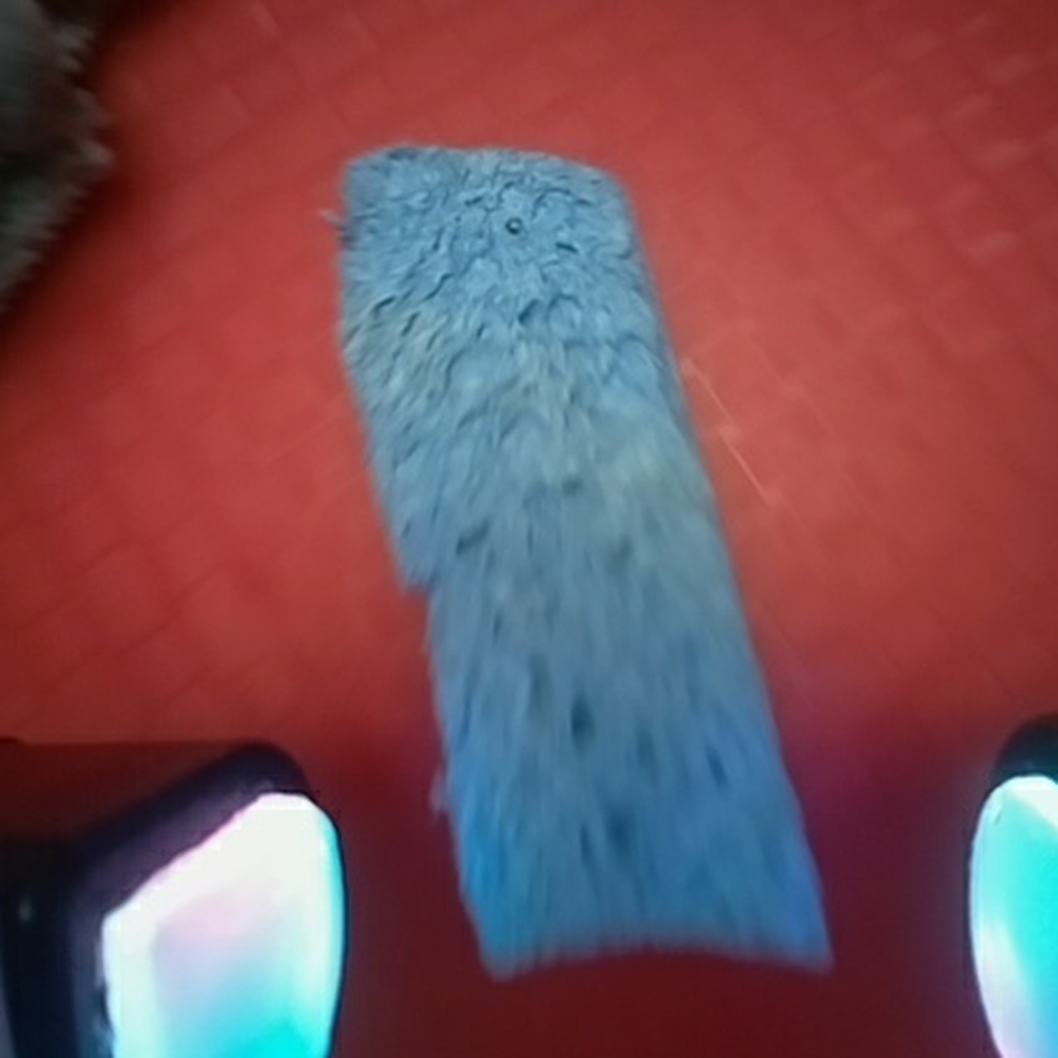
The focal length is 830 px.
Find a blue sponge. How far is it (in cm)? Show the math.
Pixel: (567, 690)
Edge pixels: (477, 151), (654, 944)
Size in pixels = √((654 − 477)² + (944 − 151)²) = 813 px
True size ≈ 6.7 cm
Depth = focal length × true size / size in pixels = 830 × 6.7 / 813 = 6.8 cm
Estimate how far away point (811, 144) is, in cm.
9.0
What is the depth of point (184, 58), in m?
0.09
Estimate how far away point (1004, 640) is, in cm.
8.5
